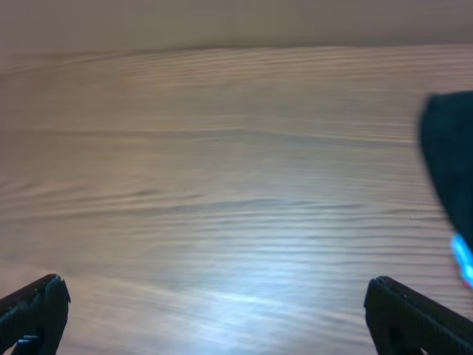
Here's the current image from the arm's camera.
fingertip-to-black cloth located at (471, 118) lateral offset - right 31.3 cm
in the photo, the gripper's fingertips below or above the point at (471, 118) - below
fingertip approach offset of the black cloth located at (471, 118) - 31.6 cm
